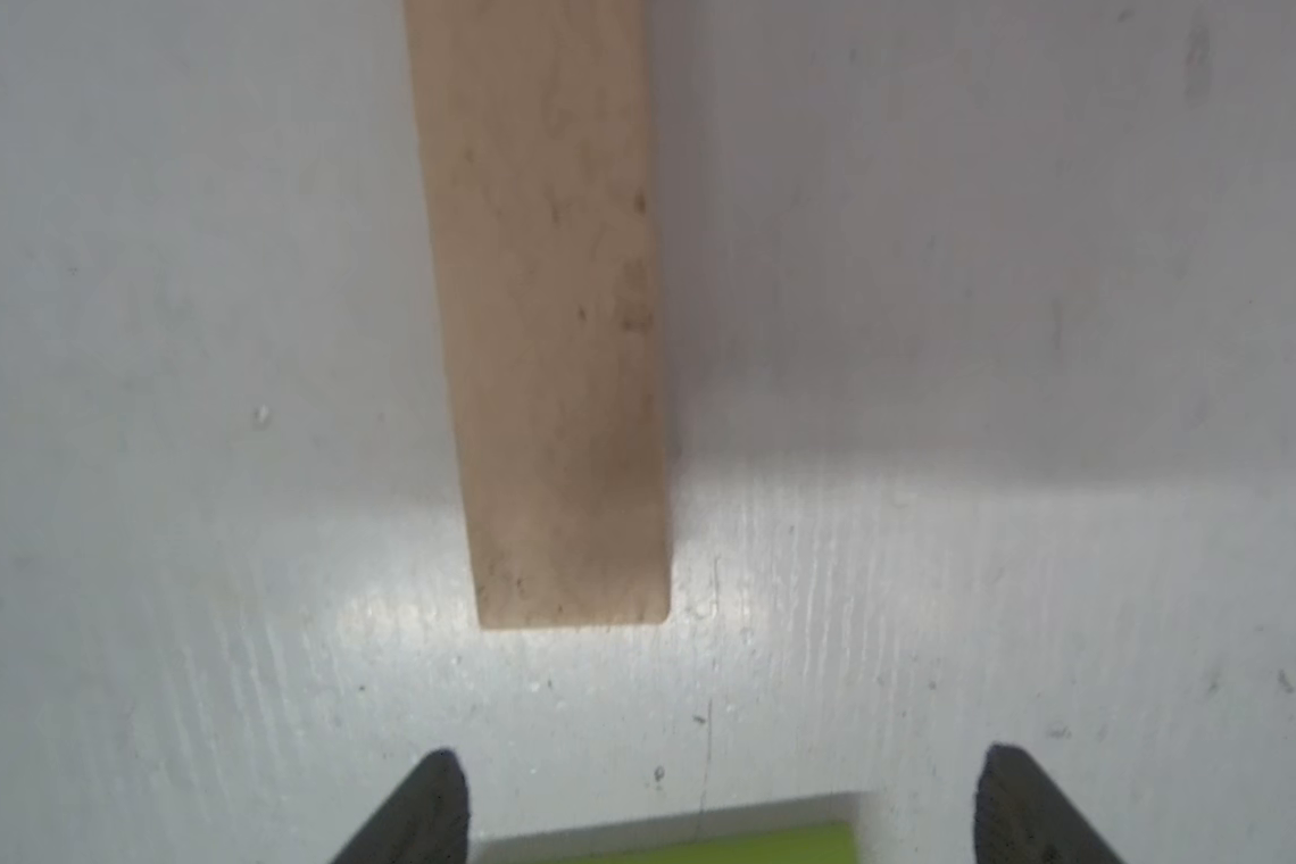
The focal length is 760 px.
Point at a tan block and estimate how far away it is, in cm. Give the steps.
Pixel: (550, 285)
Edges: (437, 281), (656, 270)
Span in the image = √((656 - 437)² + (281 - 270)²) = 219 px
Real span ≈ 2.9 cm
Depth = focal length × real span / span in the image = 760 × 2.9 / 219 = 10.1 cm
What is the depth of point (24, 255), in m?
0.108
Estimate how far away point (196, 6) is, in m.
0.101
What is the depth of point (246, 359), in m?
0.113
